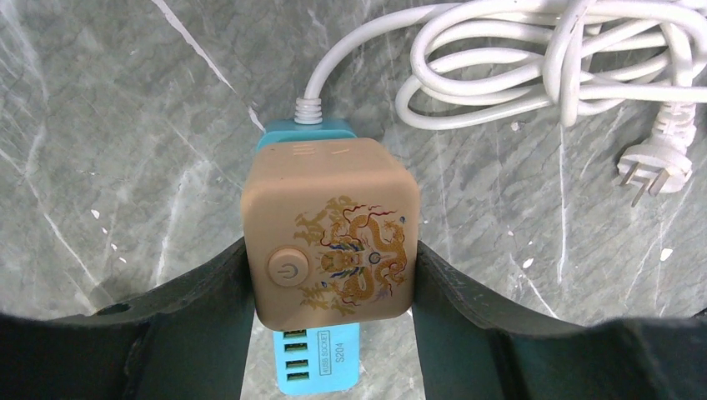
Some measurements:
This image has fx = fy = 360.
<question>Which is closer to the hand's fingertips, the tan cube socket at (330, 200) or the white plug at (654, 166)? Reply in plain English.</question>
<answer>Of the white plug at (654, 166) and the tan cube socket at (330, 200), the fingertips are closer to the tan cube socket.</answer>
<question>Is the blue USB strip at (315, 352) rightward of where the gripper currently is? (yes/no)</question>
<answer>No</answer>
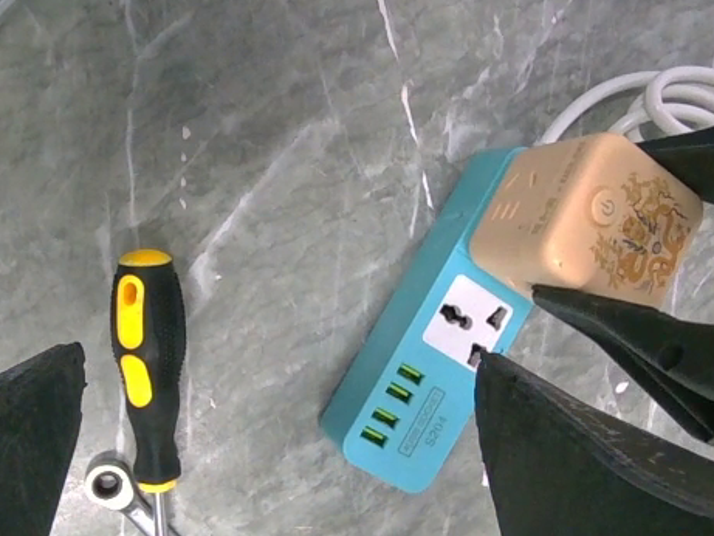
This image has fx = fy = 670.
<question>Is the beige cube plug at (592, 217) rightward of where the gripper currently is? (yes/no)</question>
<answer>Yes</answer>
